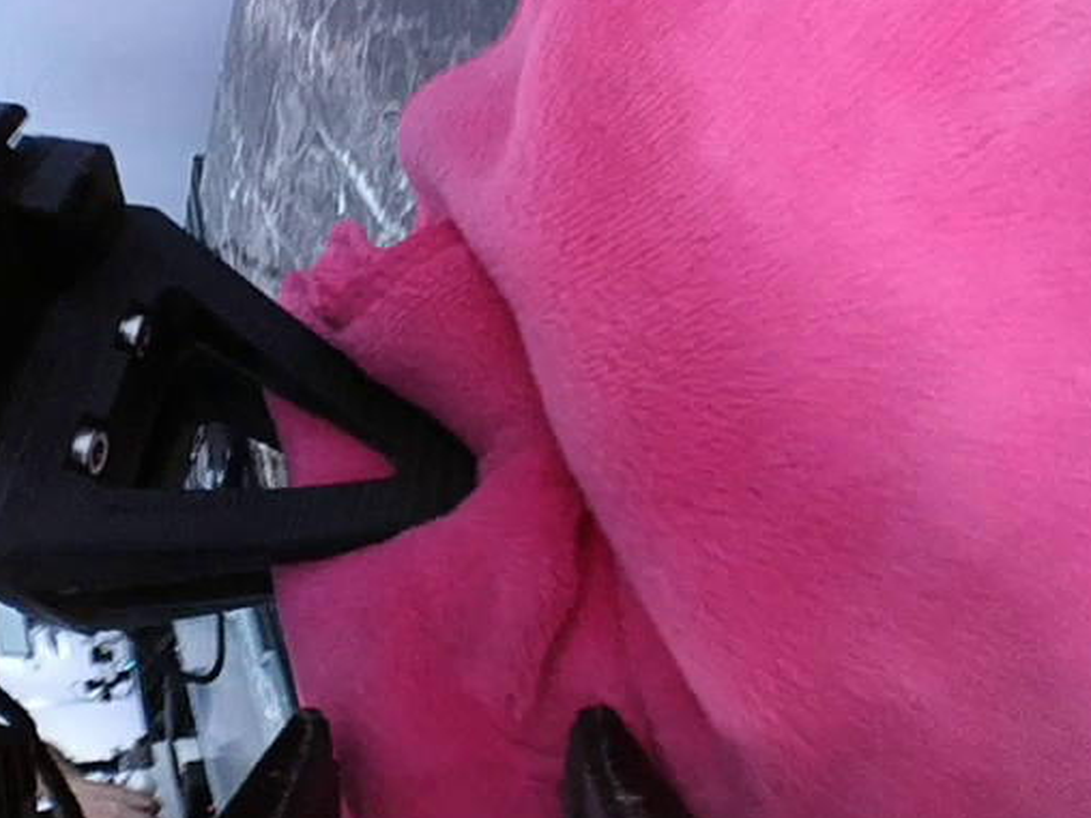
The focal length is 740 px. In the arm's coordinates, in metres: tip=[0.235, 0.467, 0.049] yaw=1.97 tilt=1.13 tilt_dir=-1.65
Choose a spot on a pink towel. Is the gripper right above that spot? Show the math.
Pink towel: pixel (774, 286)
Spot straight below the gripper: (453, 741)
Error right in the image: about 0.029 m
Error up in the image: about 0.061 m
Image right, in the arm's axes = (cos(yaw), sin(yaw)) = (cos(1.97), sin(1.97)) = (-0.389, 0.921)
Image up, in the arm's axes = (-sin(yaw), cos(yaw)) = (-0.921, -0.389)
Move = error right * image right + error up * image up = 0.029 * (-0.389, 0.921) + 0.061 * (-0.921, -0.389) = (-0.067, 0.003) m
New position = tip + move = (0.235, 0.467) + (-0.067, 0.003) = (0.168, 0.470) m
Length of the move = sqrt((-0.067)^2 + 0.003^2) = 0.067 m
Lined up (within 0.02 m)? 0.067 >= 0.02, so no
